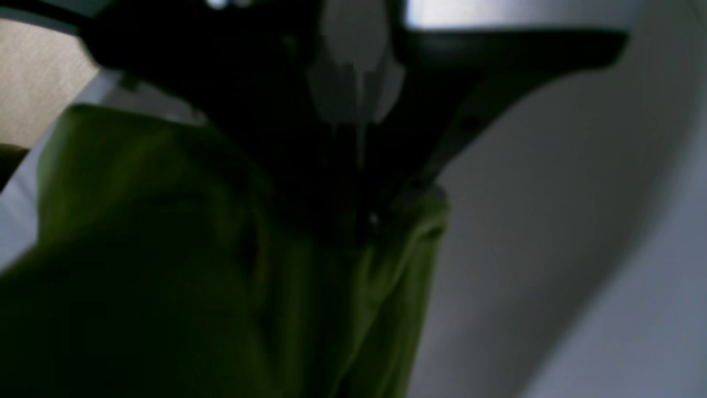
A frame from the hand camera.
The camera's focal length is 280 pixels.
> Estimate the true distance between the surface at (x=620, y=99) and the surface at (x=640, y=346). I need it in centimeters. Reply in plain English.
The distance from the surface at (x=620, y=99) to the surface at (x=640, y=346) is 9.0 centimeters.
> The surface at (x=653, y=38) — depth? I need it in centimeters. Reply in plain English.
The surface at (x=653, y=38) lies at roughly 9.9 centimeters from the camera.
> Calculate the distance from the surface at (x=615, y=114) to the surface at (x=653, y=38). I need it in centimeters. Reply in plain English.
The distance from the surface at (x=615, y=114) to the surface at (x=653, y=38) is 3.1 centimeters.
